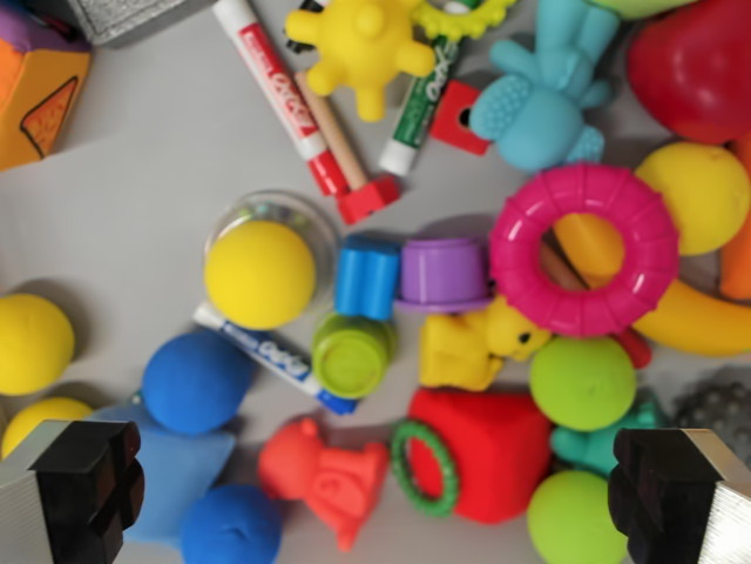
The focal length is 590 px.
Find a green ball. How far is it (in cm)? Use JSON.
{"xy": [582, 381], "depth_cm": 33.9}
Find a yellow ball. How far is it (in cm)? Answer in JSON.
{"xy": [702, 185], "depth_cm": 30.6}
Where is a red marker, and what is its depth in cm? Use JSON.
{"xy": [309, 135], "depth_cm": 33.9}
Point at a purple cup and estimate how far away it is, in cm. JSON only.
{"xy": [444, 270], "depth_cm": 32.9}
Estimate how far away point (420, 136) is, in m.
0.34
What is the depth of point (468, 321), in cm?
35.4
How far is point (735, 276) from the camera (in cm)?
35.3
